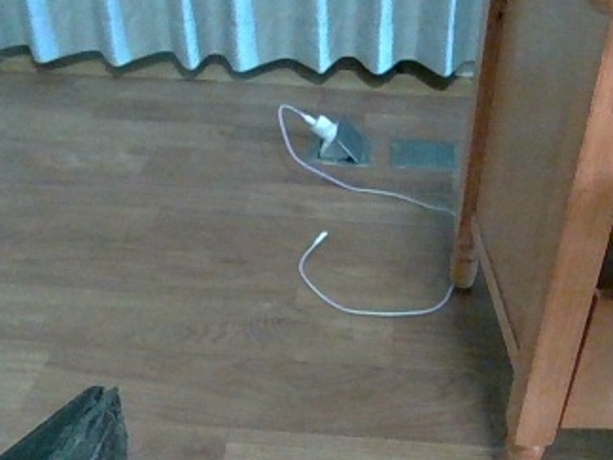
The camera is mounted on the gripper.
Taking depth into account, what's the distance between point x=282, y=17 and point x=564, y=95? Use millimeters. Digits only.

1162

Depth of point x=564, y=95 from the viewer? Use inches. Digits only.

21.4

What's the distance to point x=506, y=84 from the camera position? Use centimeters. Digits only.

75.4

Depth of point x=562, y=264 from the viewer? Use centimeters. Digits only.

55.3

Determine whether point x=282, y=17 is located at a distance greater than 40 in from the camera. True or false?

True

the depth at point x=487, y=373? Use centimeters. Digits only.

88.7

